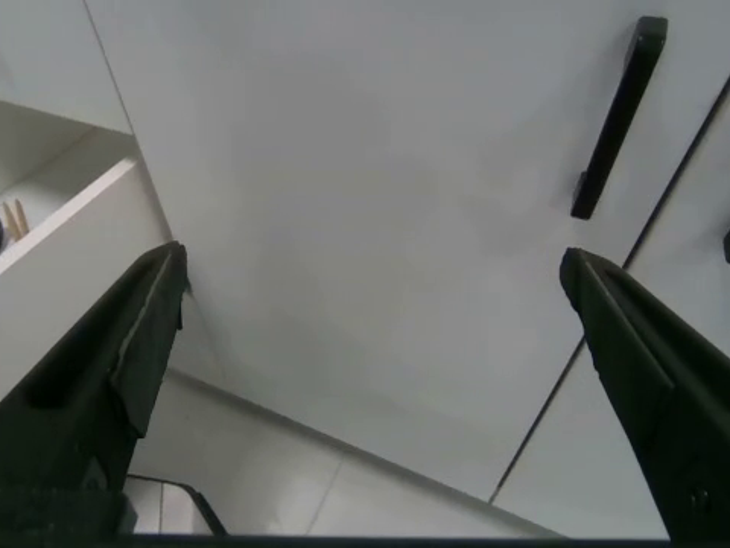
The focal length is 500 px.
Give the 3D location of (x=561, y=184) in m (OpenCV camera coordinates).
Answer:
(0.120, -0.055, 0.311)

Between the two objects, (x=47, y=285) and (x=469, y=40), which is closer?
(x=469, y=40)

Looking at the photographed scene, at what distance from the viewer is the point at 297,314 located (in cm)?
52.3

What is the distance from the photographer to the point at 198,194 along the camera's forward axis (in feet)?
1.461

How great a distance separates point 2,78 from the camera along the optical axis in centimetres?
44.1

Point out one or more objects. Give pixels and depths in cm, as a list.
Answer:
- drawer (23,289): 39.3 cm

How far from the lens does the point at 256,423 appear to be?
823 millimetres

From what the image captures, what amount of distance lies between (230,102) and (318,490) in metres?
0.605

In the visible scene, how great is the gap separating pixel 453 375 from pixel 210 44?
0.357 metres

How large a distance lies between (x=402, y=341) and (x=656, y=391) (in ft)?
1.301

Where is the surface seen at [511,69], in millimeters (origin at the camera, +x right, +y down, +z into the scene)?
(79, -111, 273)

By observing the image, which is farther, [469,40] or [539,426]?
[539,426]

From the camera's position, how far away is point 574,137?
28.8cm

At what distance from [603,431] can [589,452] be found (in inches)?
1.63

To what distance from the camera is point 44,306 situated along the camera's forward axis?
0.418m

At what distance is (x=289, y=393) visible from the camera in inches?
26.24

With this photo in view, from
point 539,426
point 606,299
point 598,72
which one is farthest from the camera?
point 539,426

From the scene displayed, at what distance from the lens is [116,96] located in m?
0.401
